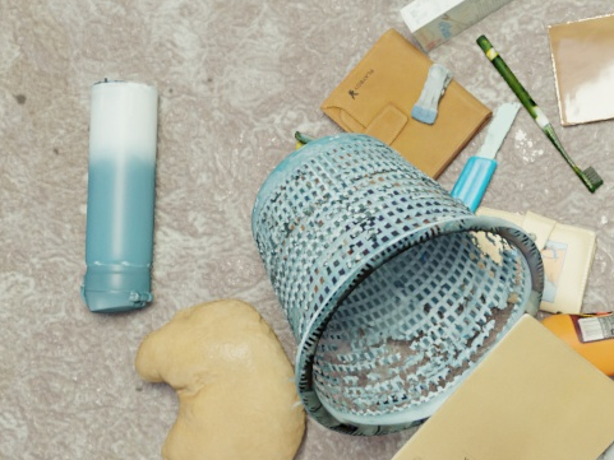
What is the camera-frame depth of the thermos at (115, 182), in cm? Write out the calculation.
Edges: (125, 81), (116, 313)
Physical size across the view: about 22.1 cm
Size in the image = sqrt((125 - 116)^2 + (313 - 81)^2) = 232 px
Focal length: about 1170 px
Depth = focal length * physical size / size in the image = 1170 * 22.1 / 232 = 111.5 cm
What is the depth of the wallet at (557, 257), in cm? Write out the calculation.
Edges: (481, 207), (578, 312)
Physical size across the view: about 13.2 cm
Size in the image = sqrt((578 - 481)^2 + (312 - 207)^2) = 143 px
Depth = focal length * physical size / size in the image = 1170 * 13.2 / 143 = 108.0 cm
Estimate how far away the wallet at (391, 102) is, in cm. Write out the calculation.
Edges: (355, 65), (458, 155)
Physical size across the view: about 12.9 cm
Size in the image = sqrt((458 - 355)^2 + (155 - 65)^2) = 137 px
Depth = focal length * physical size / size in the image = 1170 * 12.9 / 137 = 110.2 cm
